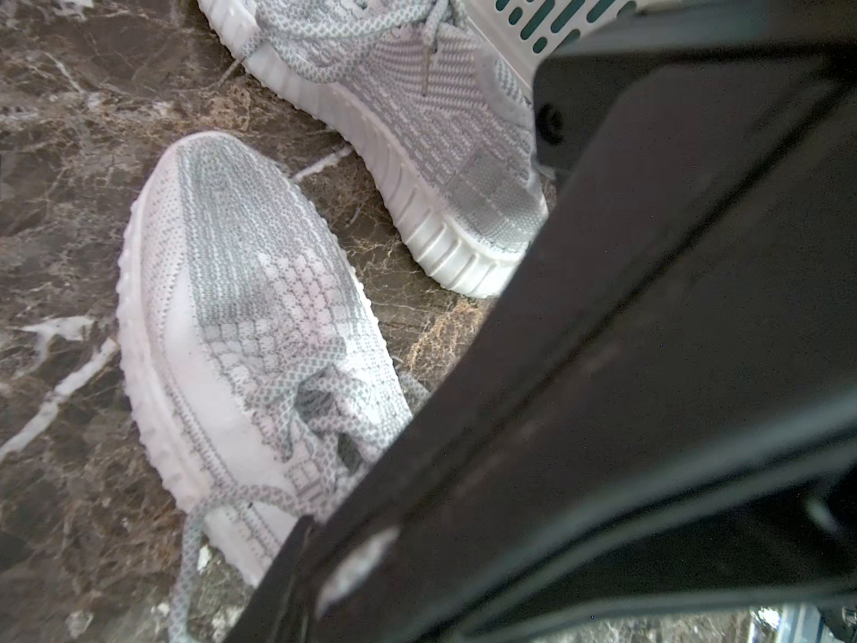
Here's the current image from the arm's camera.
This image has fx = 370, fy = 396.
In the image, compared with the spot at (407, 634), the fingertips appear higher.
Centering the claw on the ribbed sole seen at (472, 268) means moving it 1.9 inches to the right and 1.2 inches up.
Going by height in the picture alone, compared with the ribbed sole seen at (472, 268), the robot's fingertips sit lower.
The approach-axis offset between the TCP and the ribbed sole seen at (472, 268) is 4.3 inches.
